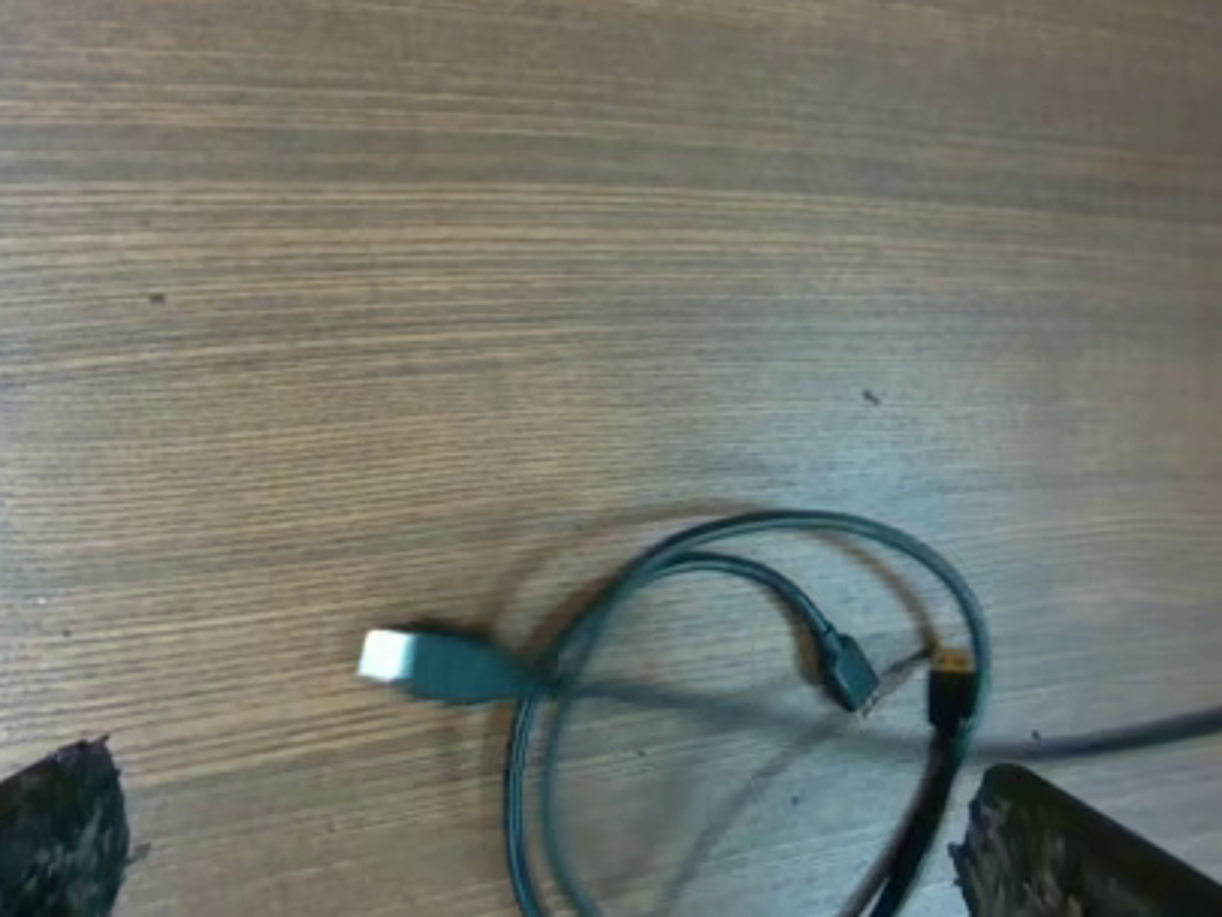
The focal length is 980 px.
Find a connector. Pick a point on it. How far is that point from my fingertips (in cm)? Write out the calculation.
Where the fingertips would meet: pixel (550, 804), depth ≈ 9.5 cm
Connector: pixel (448, 668), depth ≈ 27.4 cm
Forward = object depth − fingertip depth = 27.4 − 9.5 = 17.9 cm
Right of the fingertips ≈ -3.0 cm
Down from the fingertips ≈ 2.5 cm
Distance = √(forward² + right² + down²) = √(17.9² + (-3.0)² + 2.5²) = 18.3 cm
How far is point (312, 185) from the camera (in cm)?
26.1
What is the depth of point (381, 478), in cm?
26.8
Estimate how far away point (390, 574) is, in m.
0.269
